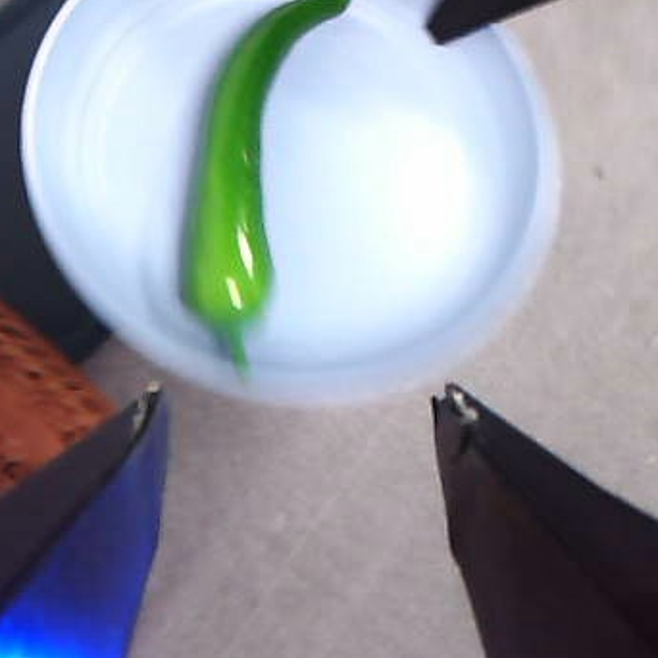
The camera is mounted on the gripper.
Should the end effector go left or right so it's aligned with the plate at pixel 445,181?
Right.
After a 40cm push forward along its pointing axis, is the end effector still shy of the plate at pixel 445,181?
No.
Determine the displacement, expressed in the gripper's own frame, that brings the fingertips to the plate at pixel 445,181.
5.7cm right, 3.0cm down, 22.6cm forward.
